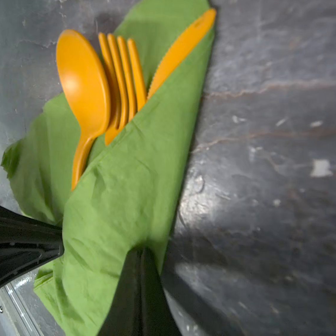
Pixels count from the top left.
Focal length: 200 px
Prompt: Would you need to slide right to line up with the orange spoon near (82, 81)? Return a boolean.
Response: false

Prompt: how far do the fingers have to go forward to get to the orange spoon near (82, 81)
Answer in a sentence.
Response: I'd say 36mm.

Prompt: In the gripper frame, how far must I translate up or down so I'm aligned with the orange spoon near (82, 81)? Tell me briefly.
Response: About 72mm up.

